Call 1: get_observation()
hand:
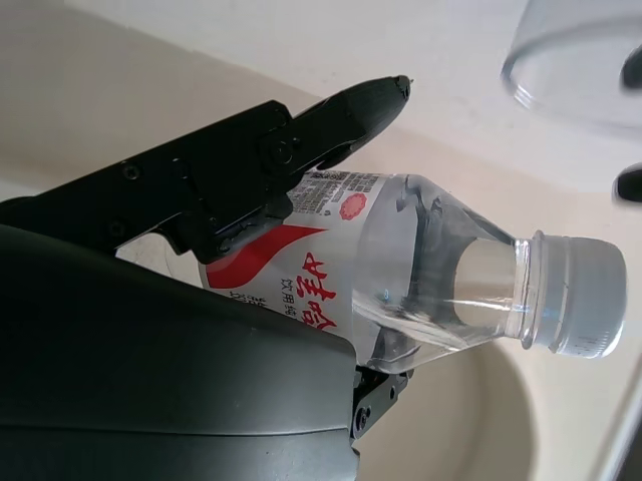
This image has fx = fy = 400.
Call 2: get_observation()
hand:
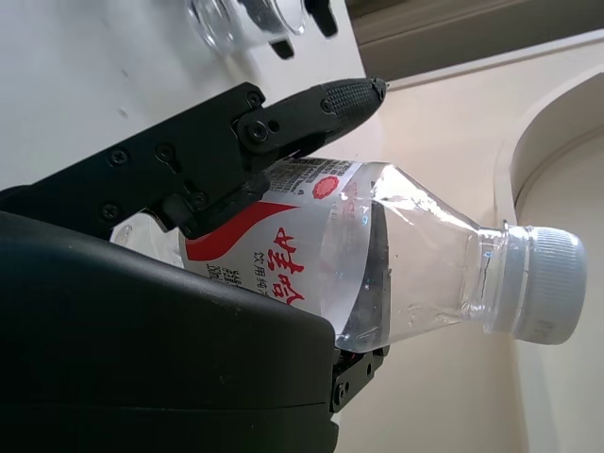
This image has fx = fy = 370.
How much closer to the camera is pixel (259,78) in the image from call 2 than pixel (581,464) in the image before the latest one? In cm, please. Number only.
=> 15.6
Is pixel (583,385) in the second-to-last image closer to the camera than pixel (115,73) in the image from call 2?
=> no
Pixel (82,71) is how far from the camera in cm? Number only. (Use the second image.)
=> 24.1
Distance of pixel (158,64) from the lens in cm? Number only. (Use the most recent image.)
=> 30.1
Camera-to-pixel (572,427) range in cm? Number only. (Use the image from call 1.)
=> 61.1
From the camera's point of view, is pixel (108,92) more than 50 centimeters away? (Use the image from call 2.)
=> no
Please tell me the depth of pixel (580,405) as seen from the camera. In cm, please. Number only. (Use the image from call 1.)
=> 61.5
